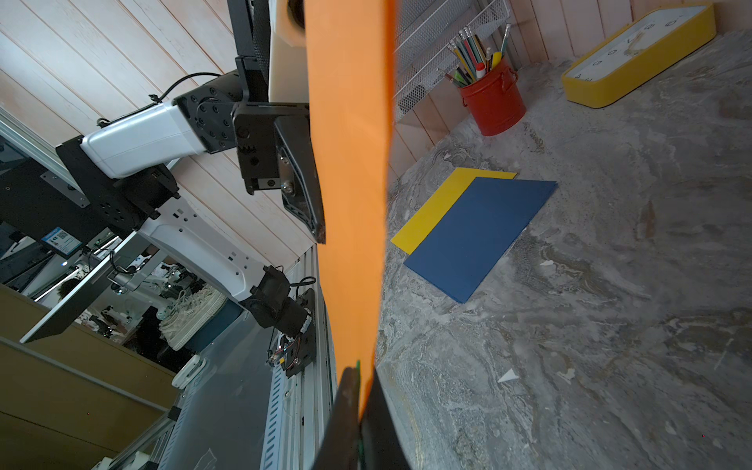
end effector tip to the green paperclip seen at x=361, y=450 distance	2.9cm
